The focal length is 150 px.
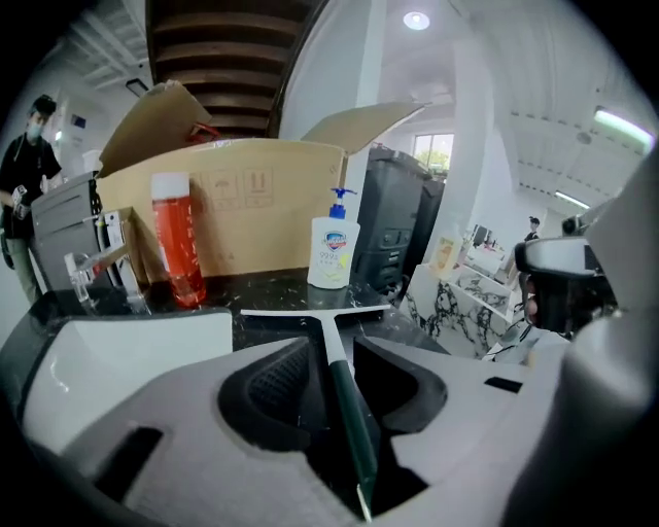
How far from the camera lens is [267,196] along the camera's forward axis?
0.850 ft

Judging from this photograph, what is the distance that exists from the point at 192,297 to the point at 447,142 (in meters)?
4.818

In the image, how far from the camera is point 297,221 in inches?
12.36

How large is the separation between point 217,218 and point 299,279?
20.6 cm

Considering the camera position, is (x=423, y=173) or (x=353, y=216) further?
(x=423, y=173)

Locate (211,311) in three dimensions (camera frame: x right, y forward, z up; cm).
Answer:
(-19.9, 21.9, -8.5)

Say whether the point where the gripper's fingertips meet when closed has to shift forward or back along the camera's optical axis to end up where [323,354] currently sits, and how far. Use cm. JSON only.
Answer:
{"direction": "forward", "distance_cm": 6.7}

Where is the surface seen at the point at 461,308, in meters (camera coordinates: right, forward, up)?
(0.509, 0.476, -0.180)

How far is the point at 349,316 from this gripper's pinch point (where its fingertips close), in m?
0.155

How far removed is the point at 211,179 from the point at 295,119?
140.7cm

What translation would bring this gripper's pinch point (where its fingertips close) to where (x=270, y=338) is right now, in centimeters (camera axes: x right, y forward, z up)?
(-9.1, 8.9, -5.5)

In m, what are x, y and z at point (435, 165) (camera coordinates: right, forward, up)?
(2.628, 3.049, 2.398)

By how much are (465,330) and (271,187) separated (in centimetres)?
77.5

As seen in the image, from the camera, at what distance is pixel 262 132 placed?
1.528 m

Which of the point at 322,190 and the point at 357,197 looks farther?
the point at 357,197

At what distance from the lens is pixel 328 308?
0.272 metres

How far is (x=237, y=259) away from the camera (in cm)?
30.7

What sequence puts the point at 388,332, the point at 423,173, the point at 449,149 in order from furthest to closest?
the point at 449,149 → the point at 423,173 → the point at 388,332

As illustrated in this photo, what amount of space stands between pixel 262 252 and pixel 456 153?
4.371 ft

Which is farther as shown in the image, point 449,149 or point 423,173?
point 449,149

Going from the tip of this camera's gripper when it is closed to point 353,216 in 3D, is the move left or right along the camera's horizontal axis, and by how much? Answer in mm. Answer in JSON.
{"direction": "right", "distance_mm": 97}

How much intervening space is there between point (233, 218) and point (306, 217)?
0.144 meters

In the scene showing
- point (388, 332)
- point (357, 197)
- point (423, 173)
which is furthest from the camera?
point (423, 173)

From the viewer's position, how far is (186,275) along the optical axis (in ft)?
0.657

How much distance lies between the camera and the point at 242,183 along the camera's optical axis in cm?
22.9

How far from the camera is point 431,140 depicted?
2910mm

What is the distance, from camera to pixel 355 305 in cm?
28.6
